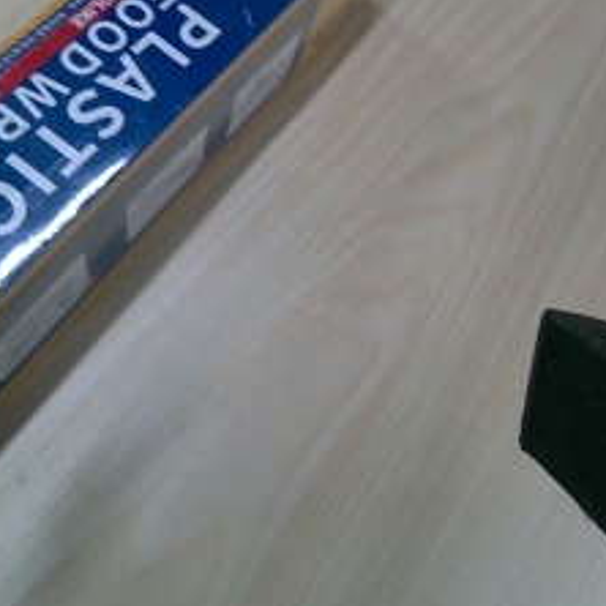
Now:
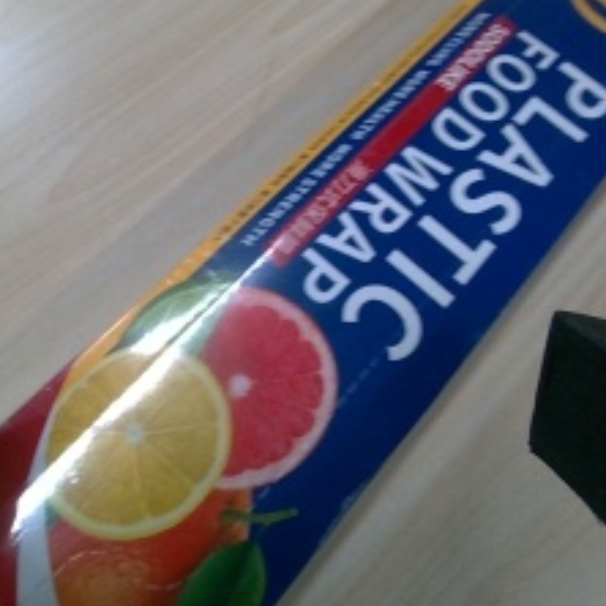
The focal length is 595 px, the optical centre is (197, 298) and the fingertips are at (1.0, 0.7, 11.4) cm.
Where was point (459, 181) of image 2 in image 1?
[76, 99]
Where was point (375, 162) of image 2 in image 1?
[5, 86]
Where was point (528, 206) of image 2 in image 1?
[131, 116]
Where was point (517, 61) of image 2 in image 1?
[141, 3]
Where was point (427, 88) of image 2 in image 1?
[60, 26]
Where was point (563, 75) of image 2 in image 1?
[179, 13]
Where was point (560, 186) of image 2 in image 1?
[163, 101]
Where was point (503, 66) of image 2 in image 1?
[128, 8]
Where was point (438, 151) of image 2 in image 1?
[61, 76]
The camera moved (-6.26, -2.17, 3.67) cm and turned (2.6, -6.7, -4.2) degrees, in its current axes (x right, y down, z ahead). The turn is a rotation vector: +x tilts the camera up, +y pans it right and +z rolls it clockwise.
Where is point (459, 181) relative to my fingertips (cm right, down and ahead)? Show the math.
Same point in image 1: (76, 99)
Lens distortion: small
Corrected for the turn = (76, 99) rotated by (-2.6, 6.7, 4.2) degrees = (162, 126)
Parallax in x = 162 − 459 = -297 px
Pixels from centre = 162 − 197 = -35 px
Depth = (focal length × move right − pixels from centre × move ahead) / parallax = (595 × (-6.26) − (-35) × 3.67) / (-297) = (-3724.7 − (-128.45)) / (-297) = -3596.25 / (-297) = 12.1 cm
Right of the camera = (x − centre x) × depth / focal length = (459 − 197) × 12.1 / 595 = 5.3 cm
Down from the camera = (y − centre y) × depth / focal length = (181 − 298) × 12.1 / 595 = -2.4 cm
From the fingertips = (right, down, depth) − fingertips = (5.3, -2.4, 12.1) − (1.0, 0.7, 11.4) = (4.3, -3.1, 0.7) cm
Between the fingers? no
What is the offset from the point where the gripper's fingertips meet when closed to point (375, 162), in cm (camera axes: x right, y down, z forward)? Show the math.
Same point in image 1: (5, 86)
Lens distortion: small
Corrected for the turn = (5, 86) rotated by (-2.6, 6.7, 4.2) degrees = (96, 111)
Parallax in x = 96 − 375 = -279 px
Pixels from centre = 96 − 197 = -101 px
Depth = (focal length × move right − pixels from centre × move ahead) / parallax = (595 × (-6.26) − (-101) × 3.67) / (-279) = (-3724.7 − (-370.67)) / (-279) = -3354.03 / (-279) = 12.0 cm
Right of the camera = (x − centre x) × depth / focal length = (375 − 197) × 12.0 / 595 = 3.6 cm
Down from the camera = (y − centre y) × depth / focal length = (162 − 298) × 12.0 / 595 = -2.7 cm
From the fingertips = (right, down, depth) − fingertips = (3.6, -2.7, 12.0) − (1.0, 0.7, 11.4) = (2.6, -3.4, 0.6) cm
Between the fingers? no
